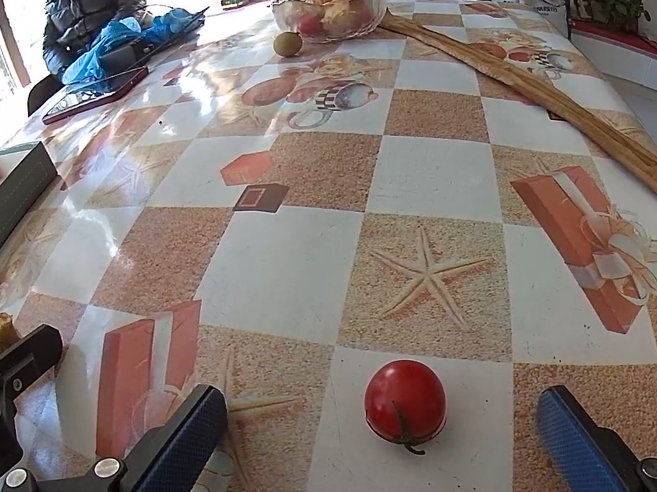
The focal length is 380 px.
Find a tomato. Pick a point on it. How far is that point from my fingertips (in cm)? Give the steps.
Where the fingertips would meet: pixel (382, 383), depth ≈ 12.9 cm
Tomato: pixel (404, 407), depth ≈ 9.7 cm
Ahead = object depth - fingertip depth = 9.7 - 12.9 = -3.2 cm
Right of the fingertips ≈ 0.6 cm
Down from the fingertips ≈ -0.2 cm
Straight-line distance = √(ahead² + right² + down²) = √((-3.2)² + 0.6² + (-0.2)²) = 3.3 cm
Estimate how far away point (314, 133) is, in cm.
20.8
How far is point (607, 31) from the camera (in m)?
1.312
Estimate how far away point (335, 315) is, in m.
0.135
